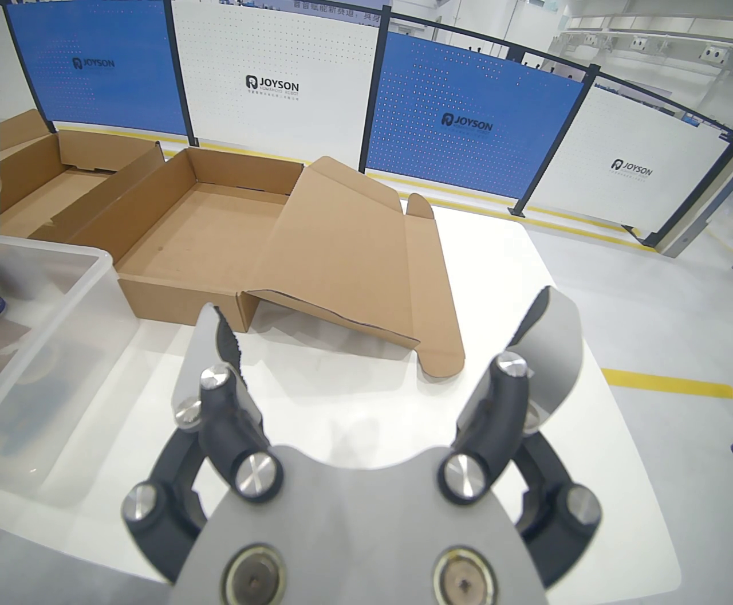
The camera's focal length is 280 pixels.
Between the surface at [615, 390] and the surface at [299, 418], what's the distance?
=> ~158 centimeters
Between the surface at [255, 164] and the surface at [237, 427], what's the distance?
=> ~52 centimeters
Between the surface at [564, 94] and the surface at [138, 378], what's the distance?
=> ~267 centimeters
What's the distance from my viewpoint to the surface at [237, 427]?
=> The surface at [237, 427] sits about 7 centimeters away.
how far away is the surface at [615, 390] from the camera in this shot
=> The depth is 121 centimeters.
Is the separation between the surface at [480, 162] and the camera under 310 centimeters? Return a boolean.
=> true
